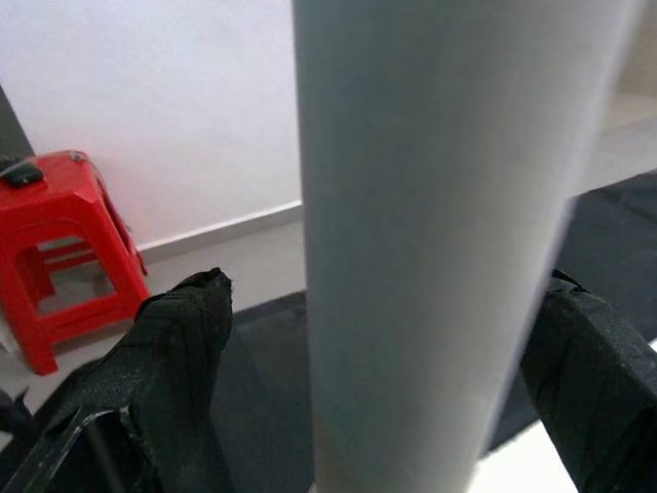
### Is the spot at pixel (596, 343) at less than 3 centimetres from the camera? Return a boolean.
false

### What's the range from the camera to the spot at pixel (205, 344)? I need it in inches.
Around 3.4 inches.

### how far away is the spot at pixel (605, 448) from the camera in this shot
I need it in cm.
Looks like 6.7 centimetres.

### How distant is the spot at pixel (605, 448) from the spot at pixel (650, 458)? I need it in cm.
About 0.6 centimetres apart.

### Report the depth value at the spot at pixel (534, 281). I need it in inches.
3.1 inches or so.

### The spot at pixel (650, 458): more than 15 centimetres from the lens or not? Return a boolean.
false

